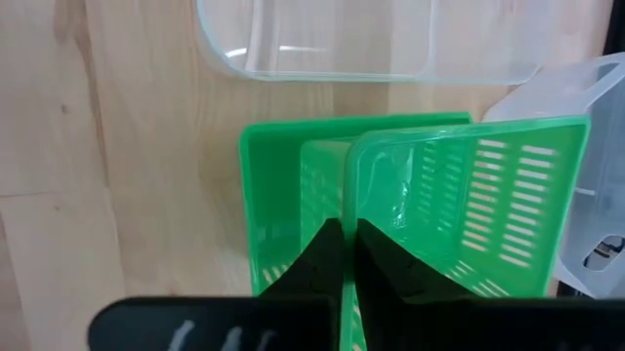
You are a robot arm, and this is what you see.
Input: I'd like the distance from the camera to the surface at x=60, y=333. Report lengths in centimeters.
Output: 17.4 centimeters
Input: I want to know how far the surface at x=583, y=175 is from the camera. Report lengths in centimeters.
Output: 36.3 centimeters
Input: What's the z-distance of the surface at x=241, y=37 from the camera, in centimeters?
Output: 18.2 centimeters
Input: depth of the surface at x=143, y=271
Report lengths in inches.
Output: 7.3 inches
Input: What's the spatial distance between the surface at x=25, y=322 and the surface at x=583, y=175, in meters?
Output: 0.512 meters
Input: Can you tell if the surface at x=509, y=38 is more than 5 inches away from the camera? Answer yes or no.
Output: yes
